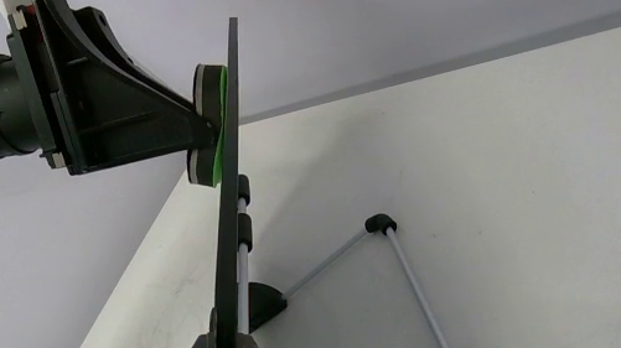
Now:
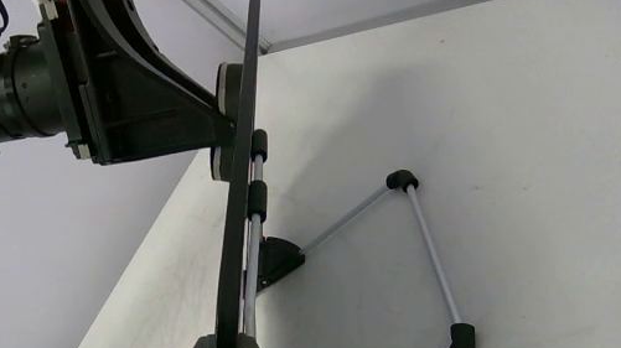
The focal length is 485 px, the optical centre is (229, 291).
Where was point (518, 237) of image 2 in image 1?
[496, 273]
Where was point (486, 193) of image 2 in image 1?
[461, 234]
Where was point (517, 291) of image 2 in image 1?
[501, 323]
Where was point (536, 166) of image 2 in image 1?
[505, 208]
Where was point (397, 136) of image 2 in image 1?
[369, 185]
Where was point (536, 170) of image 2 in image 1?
[505, 212]
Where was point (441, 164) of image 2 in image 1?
[415, 209]
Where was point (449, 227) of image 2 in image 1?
[429, 266]
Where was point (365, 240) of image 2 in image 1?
[346, 283]
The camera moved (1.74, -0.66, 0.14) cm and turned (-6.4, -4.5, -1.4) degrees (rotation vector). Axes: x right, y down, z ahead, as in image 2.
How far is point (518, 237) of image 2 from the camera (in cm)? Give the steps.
Match in image 1: (496, 273)
Lens distortion: small
Without the rotation = (496, 273) rotated by (6.4, 4.5, 1.4) degrees = (552, 223)
Shift in x = 552 - 518 = 34 px
Pixels from centre = 552 - 229 = 323 px
Depth = (focal length * move right - pixels from centre * move ahead) / shift = (485 * 1.74 - 323 * 0.14) / 34 = (843.9 - 45.22) / 34 = 798.68 / 34 = 23.5 cm
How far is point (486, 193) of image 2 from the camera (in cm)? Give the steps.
Match in image 1: (461, 234)
Lens distortion: small
Without the rotation = (461, 234) rotated by (6.4, 4.5, 1.4) degrees = (517, 181)
Shift in x = 517 - 486 = 31 px
Pixels from centre = 517 - 229 = 288 px
Depth = (focal length * move right - pixels from centre * move ahead) / shift = (485 * 1.74 - 288 * 0.14) / 31 = (843.9 - 40.32) / 31 = 803.58 / 31 = 25.9 cm
